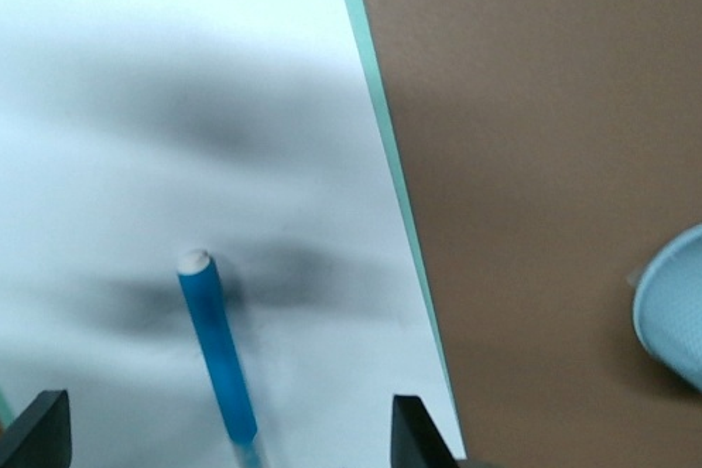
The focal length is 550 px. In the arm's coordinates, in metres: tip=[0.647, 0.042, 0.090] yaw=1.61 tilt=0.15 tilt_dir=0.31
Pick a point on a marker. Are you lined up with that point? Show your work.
Marker: at (198, 270)
Spot straight below the gripper: (237, 285)
Gap right in the image ≈ -0.017 m
Gap up in the image ≈ 0.013 m
Image right, in the arm's axes = (cos(yaw), sin(yaw)) = (cos(1.61), sin(1.61)) = (-0.039, 0.999)
Image up, in the arm's axes = (-sin(yaw), cos(yaw)) = (-0.999, -0.039)
Move = gap right × image right + gap up × image up = -0.017 × (-0.039, 0.999) + 0.013 × (-0.999, -0.039) = (-0.012, -0.017) m
New position = tip + move = (0.647, 0.042) + (-0.012, -0.017) = (0.635, 0.025) m
Length of the move = √((-0.012)² + (-0.017)²) = 0.021 m
Lined up (within 0.02 m)? 0.021 ≥ 0.02, so no
